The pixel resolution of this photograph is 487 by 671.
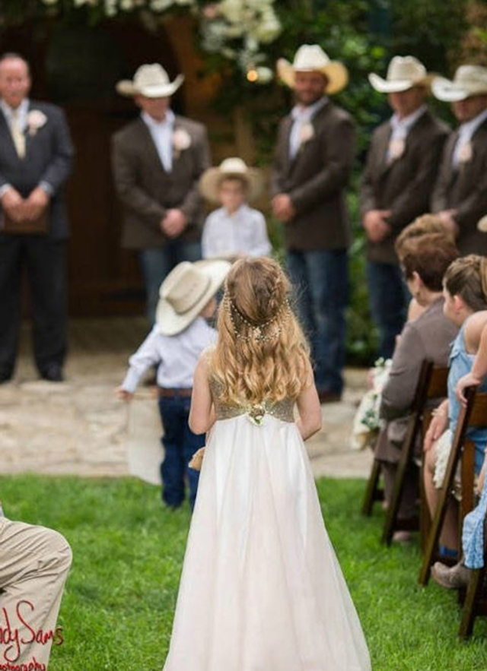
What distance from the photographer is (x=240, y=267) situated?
975 cm

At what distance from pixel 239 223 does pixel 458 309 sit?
8.15 meters

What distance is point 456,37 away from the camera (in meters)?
24.7

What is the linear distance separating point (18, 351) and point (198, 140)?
3.96m

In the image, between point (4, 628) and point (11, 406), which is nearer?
point (4, 628)

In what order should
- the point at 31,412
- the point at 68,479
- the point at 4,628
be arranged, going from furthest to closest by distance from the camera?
1. the point at 31,412
2. the point at 68,479
3. the point at 4,628

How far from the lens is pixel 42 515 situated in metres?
14.4

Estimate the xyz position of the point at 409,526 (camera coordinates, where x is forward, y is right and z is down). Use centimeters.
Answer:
(1369, 72, 83)

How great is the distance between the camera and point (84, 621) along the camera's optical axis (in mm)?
11317

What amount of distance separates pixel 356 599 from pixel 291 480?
234cm

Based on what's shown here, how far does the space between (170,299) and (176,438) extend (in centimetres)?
75

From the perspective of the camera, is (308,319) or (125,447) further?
(308,319)

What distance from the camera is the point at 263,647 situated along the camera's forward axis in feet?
30.4

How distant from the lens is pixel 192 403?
9.88 metres

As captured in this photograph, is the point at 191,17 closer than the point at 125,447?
No

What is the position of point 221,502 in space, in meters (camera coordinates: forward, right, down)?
(9.62, -0.07, 0.51)

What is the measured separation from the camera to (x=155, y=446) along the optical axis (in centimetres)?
1463

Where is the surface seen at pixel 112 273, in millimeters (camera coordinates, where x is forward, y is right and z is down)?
(27844, -1152, -551)

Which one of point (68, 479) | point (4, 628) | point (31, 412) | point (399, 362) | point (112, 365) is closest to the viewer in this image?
point (4, 628)

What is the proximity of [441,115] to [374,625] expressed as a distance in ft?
42.6

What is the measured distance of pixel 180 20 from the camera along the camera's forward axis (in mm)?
25026

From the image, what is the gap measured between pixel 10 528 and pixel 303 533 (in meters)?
0.96

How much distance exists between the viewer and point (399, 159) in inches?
759
